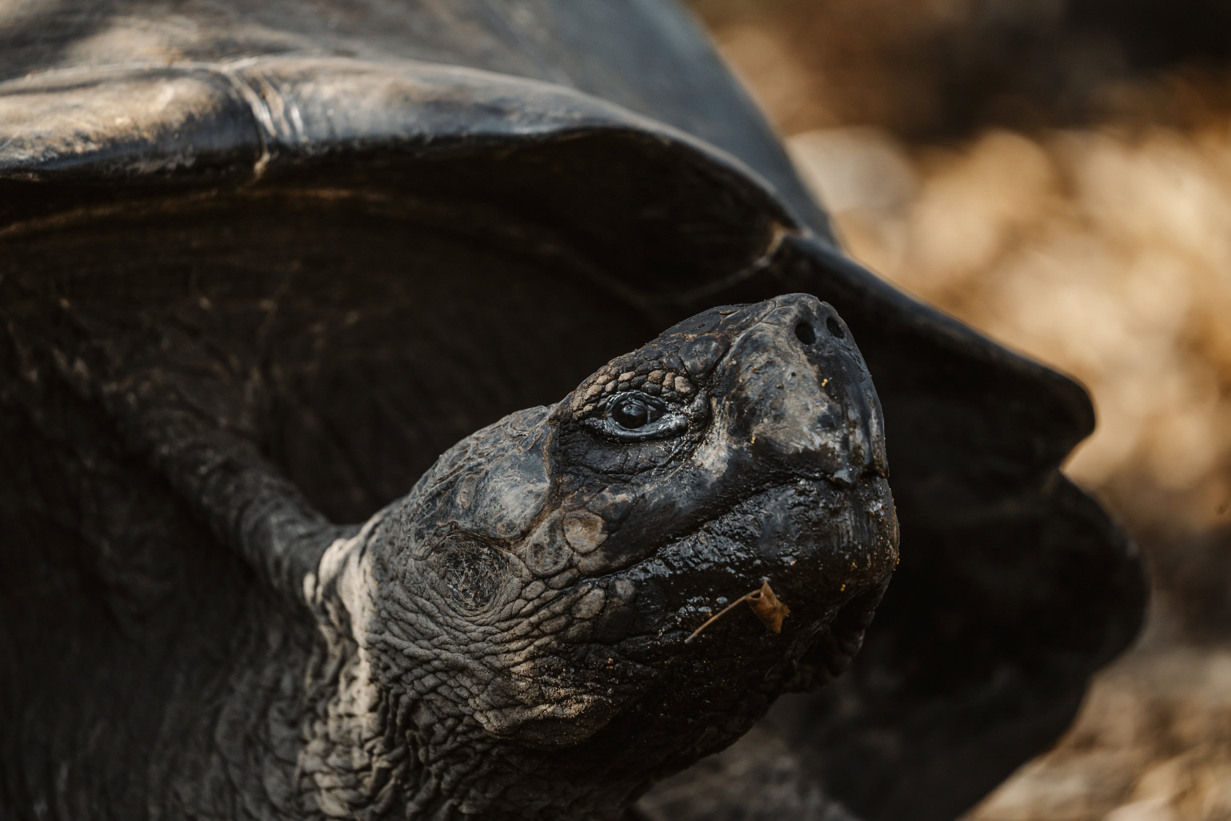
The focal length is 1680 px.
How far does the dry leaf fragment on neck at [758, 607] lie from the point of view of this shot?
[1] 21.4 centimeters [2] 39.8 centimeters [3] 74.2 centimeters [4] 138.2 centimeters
2
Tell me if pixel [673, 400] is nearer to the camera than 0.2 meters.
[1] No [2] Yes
1
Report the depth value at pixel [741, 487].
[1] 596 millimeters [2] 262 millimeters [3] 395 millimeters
3
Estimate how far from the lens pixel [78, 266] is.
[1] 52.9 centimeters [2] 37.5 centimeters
1
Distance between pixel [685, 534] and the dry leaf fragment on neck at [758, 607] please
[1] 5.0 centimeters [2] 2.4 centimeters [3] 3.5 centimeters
2
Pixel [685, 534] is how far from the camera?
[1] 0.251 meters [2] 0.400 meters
2
